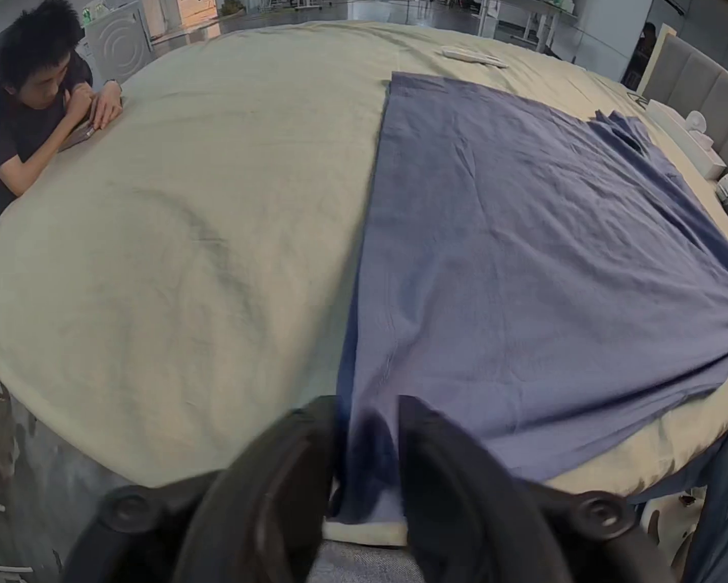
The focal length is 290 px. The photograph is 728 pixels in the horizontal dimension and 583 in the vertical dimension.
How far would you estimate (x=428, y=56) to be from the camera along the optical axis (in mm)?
456

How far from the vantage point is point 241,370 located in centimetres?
16.3

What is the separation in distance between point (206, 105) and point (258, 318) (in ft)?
1.270

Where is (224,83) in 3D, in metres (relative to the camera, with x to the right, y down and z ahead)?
(-0.253, -0.363, 0.387)

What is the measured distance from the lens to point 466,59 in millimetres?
463

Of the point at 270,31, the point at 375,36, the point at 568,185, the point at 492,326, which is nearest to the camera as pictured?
the point at 492,326

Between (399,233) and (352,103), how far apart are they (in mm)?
233

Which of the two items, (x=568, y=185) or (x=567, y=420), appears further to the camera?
(x=568, y=185)

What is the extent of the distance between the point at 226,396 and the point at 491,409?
155 millimetres

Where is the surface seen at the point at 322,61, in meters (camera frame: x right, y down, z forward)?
(-0.082, -0.426, 0.423)

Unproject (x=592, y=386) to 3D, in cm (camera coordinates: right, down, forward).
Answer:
(15.4, 6.8, 15.1)

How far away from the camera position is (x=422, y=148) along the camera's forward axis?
271 millimetres

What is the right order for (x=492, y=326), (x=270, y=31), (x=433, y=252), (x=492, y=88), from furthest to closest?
(x=270, y=31)
(x=492, y=88)
(x=433, y=252)
(x=492, y=326)

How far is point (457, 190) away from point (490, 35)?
3.998m

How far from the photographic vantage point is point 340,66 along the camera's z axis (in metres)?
0.404

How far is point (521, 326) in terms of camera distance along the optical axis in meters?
0.177

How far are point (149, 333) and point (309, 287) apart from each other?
0.126 meters

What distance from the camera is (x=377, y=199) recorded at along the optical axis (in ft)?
0.755

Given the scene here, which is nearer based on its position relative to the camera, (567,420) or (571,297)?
(567,420)

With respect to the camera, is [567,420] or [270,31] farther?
[270,31]

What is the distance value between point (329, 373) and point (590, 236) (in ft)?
0.875

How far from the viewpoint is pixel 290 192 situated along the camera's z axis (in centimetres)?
23.6

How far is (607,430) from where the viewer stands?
0.445 ft
